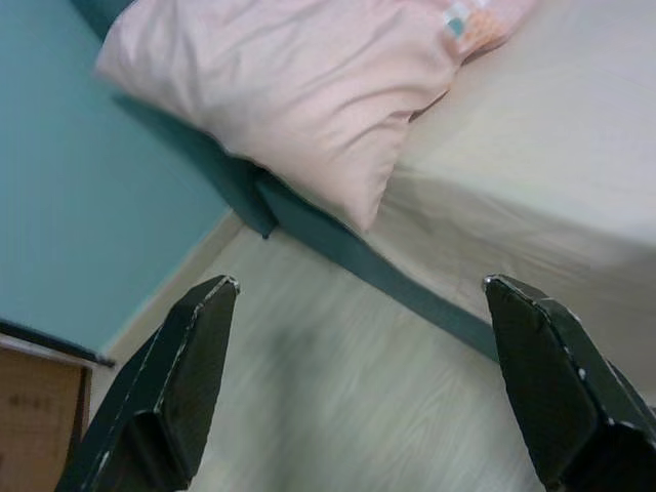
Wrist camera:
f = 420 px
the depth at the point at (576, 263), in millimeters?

411 mm

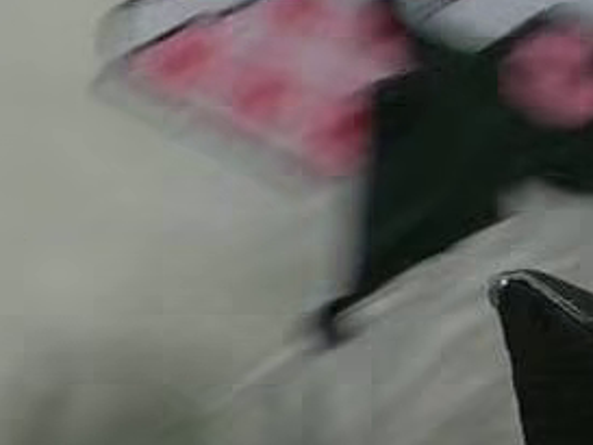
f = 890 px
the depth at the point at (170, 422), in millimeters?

277 mm

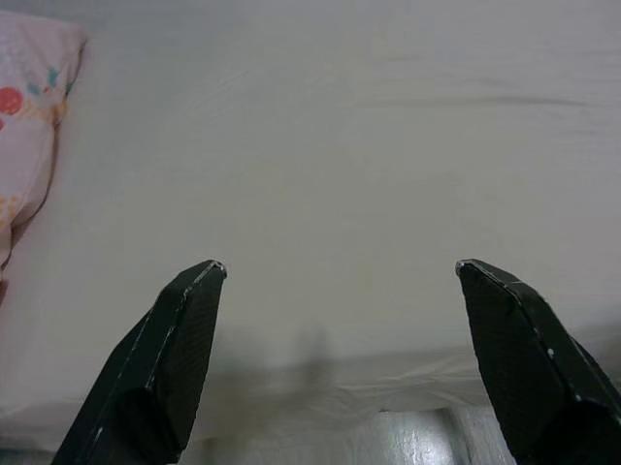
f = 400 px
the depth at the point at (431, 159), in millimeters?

378 mm

